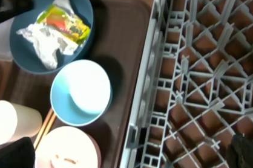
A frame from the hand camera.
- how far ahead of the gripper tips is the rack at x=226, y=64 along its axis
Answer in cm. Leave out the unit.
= 17.9
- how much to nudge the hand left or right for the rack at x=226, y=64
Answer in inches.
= right: 5.2
